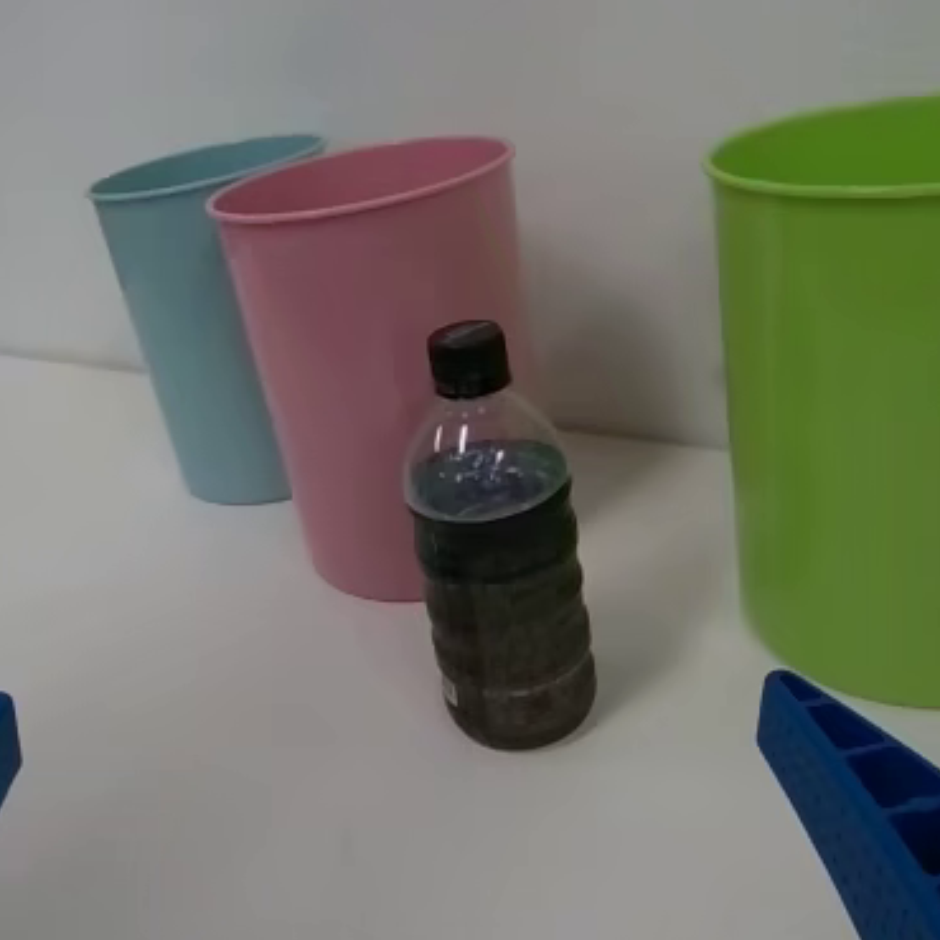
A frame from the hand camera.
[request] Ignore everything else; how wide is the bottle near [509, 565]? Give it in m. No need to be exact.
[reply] ~0.07 m.
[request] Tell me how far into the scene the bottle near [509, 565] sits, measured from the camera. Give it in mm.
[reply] ~392 mm.
